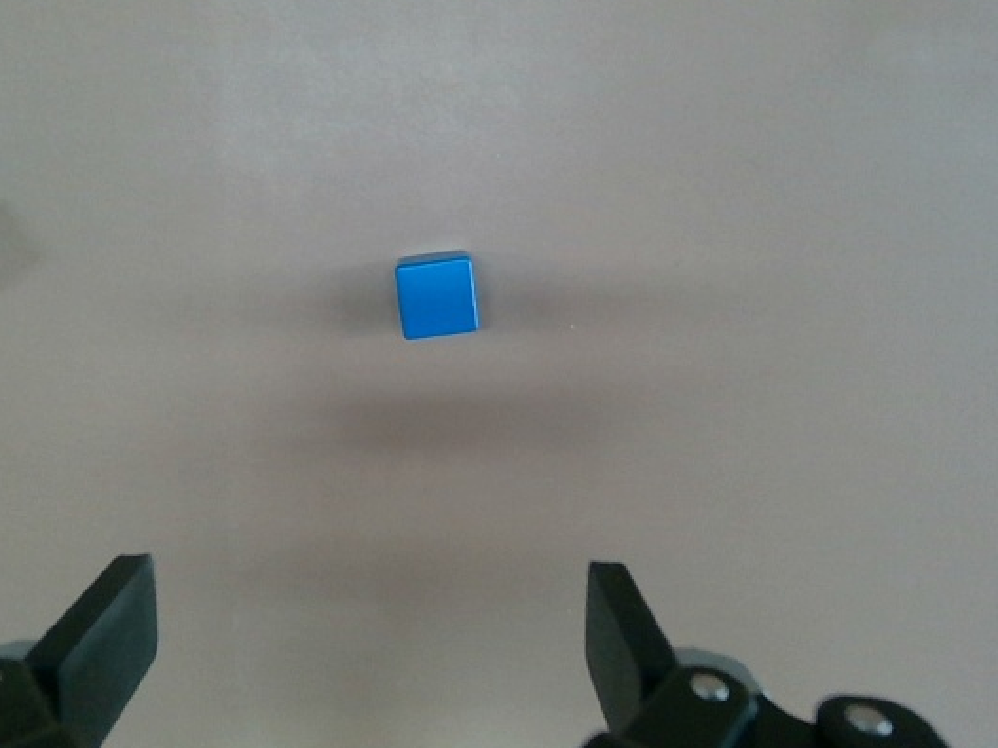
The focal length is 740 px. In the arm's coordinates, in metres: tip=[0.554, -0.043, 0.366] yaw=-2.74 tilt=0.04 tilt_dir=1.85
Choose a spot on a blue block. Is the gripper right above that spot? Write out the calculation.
Blue block: at (439, 299)
Where the gripper would land: (407, 321)
Gap right in the image ≈ 0.021 m
Gap up in the image ≈ 0.015 m
Image right, in the arm's axes = (cos(yaw), sin(yaw)) = (cos(-2.74), sin(-2.74)) = (-0.920, -0.391)
Image up, in the arm's axes = (-sin(yaw), cos(yaw)) = (0.391, -0.920)
Move = gap right × image right + gap up × image up = 0.021 × (-0.920, -0.391) + 0.015 × (0.391, -0.920) = (-0.013, -0.022) m
New position = tip + move = (0.554, -0.043) + (-0.013, -0.022) = (0.541, -0.065) m
Length of the move = √((-0.013)² + (-0.022)²) = 0.026 m
Lined up (within 0.02 m)? 0.026 ≥ 0.02, so no
